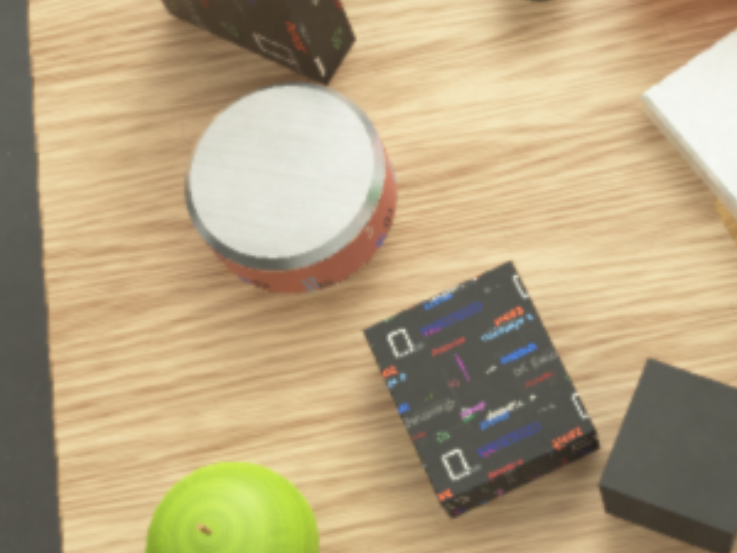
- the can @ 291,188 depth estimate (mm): 588
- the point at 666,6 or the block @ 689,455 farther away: point at 666,6
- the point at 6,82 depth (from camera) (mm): 1465
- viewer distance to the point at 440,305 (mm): 562
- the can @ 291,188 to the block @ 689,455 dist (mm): 198
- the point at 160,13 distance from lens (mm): 674
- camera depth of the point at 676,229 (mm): 583
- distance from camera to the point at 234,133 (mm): 602
